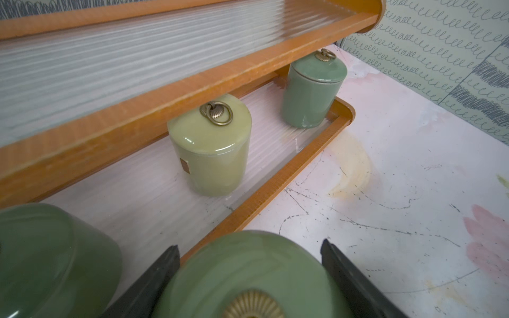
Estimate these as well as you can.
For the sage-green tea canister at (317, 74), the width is 0.074m.
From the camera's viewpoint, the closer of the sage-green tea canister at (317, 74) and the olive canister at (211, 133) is the olive canister.
